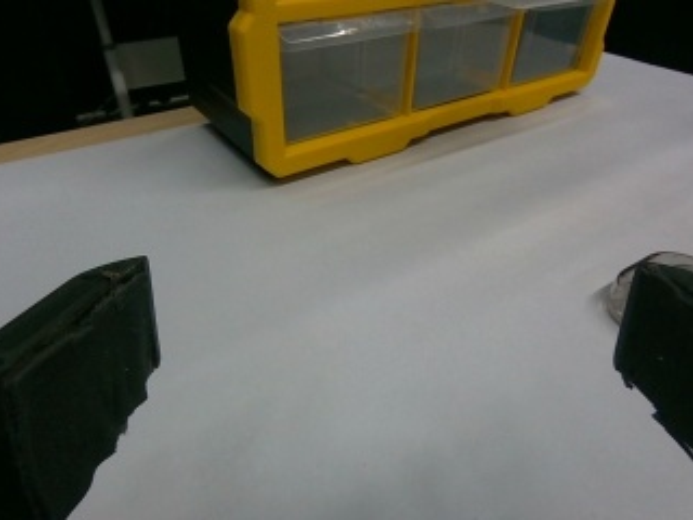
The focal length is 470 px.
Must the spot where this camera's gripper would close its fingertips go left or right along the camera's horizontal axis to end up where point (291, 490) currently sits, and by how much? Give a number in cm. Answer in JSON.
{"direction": "left", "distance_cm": 2.9}

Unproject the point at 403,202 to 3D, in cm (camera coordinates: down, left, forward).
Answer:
(-4.1, -4.0, 33.3)

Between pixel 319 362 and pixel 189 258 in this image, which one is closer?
pixel 319 362

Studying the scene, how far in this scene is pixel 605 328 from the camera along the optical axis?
241mm

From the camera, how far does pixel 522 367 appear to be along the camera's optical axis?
0.723ft

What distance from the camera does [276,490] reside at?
0.17 meters

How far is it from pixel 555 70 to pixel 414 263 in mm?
330

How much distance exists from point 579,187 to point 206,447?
0.32 metres

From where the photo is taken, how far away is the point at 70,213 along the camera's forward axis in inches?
12.26

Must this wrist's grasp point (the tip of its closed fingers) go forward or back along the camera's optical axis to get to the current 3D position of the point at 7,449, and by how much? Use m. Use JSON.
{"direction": "back", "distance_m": 0.058}

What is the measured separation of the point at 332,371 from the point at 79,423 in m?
0.15

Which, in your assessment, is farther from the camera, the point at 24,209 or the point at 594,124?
the point at 594,124

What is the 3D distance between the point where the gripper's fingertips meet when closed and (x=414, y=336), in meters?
0.13

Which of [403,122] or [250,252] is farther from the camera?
[403,122]

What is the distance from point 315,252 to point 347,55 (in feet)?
0.49

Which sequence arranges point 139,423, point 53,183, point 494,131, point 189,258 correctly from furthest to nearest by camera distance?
point 494,131 → point 53,183 → point 189,258 → point 139,423

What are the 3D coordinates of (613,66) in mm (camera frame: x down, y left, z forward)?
(-252, -347, 609)

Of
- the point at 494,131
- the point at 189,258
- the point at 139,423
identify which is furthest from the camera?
the point at 494,131

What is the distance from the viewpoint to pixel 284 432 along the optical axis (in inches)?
7.50

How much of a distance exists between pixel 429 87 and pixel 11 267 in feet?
1.08

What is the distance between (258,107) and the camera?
0.992 ft

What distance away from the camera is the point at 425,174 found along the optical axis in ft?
1.20

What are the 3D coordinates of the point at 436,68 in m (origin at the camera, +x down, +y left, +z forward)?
(-0.159, -0.074, 0.389)

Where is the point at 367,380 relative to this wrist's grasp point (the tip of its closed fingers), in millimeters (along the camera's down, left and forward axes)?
(47, -1, 99)

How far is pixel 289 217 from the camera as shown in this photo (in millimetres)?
314

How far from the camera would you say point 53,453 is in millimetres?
61

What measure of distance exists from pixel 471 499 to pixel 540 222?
20.3cm
